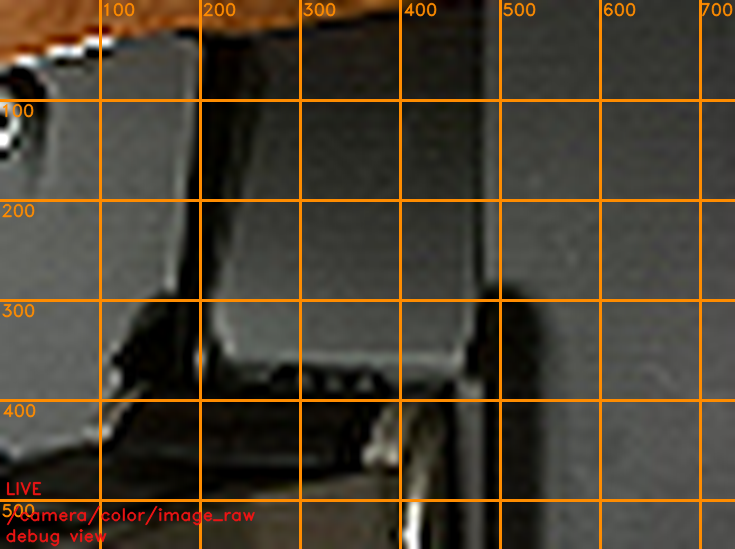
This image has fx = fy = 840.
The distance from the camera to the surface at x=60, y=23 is 92 centimeters.
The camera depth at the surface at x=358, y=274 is 49 centimeters.
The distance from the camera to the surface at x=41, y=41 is 93 centimeters.
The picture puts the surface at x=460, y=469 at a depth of 41 centimeters.
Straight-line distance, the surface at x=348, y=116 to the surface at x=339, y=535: 28 centimeters.
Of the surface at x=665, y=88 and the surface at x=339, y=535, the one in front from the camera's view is the surface at x=339, y=535.
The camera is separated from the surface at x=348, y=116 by 52 centimeters.
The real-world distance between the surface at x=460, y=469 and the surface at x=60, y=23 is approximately 74 centimeters.
